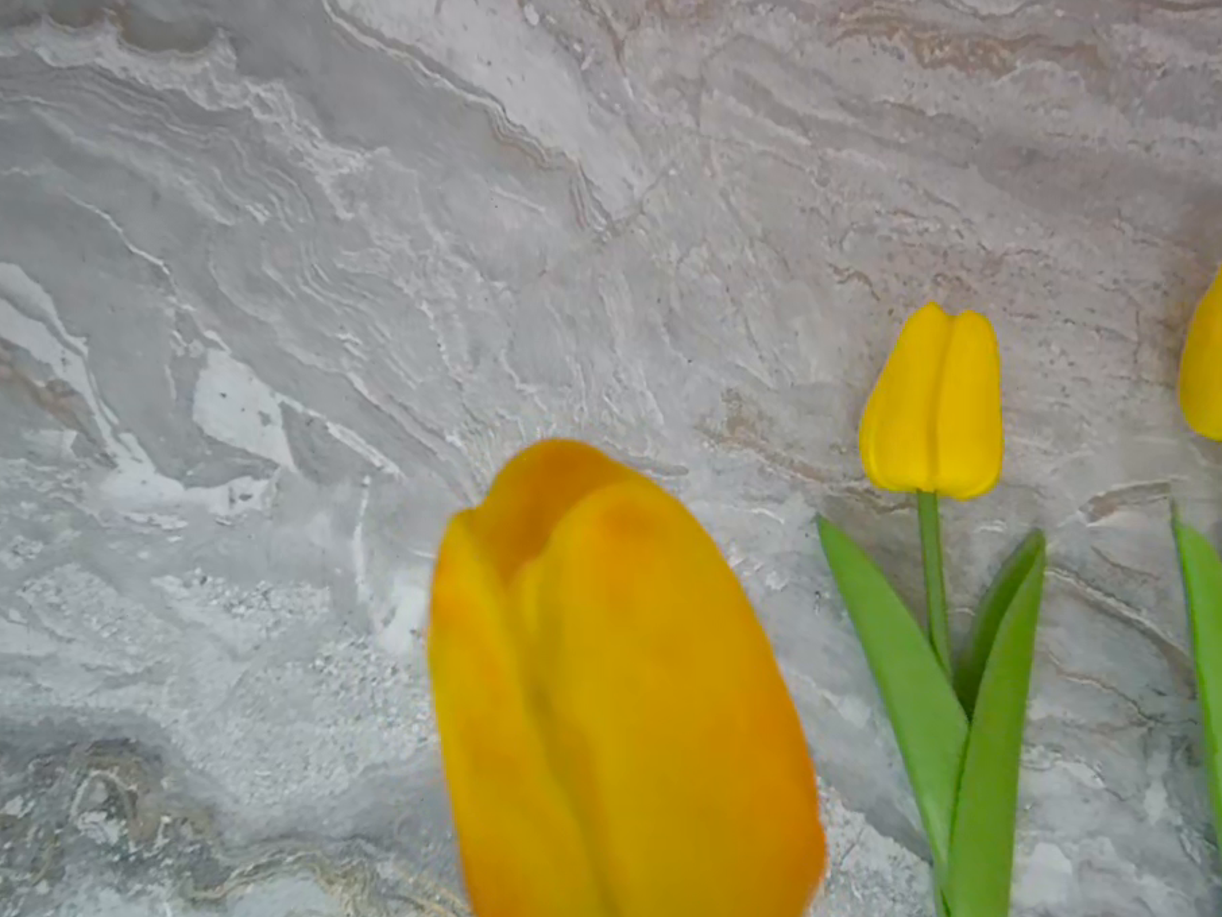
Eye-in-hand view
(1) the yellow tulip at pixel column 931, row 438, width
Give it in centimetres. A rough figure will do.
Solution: Approximately 3 centimetres.
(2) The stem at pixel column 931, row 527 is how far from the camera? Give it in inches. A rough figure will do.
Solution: Depth: 9 inches.
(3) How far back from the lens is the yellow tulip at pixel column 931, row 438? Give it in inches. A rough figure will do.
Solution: Around 8 inches.
